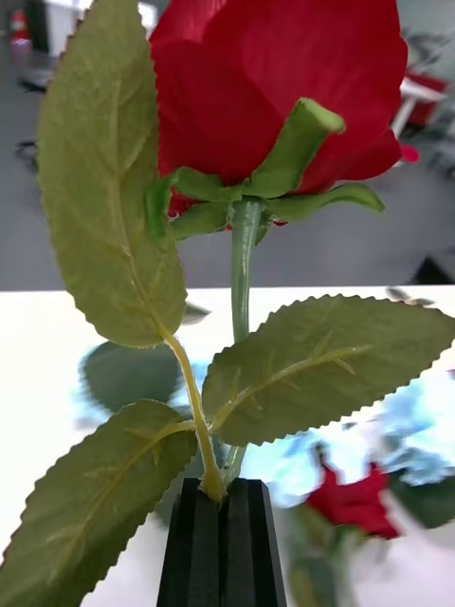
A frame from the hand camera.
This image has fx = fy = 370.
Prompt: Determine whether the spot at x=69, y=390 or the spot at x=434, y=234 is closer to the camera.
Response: the spot at x=69, y=390

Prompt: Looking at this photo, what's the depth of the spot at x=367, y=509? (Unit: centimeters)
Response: 30.5 centimetres

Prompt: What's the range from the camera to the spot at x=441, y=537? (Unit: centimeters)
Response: 36.2 centimetres

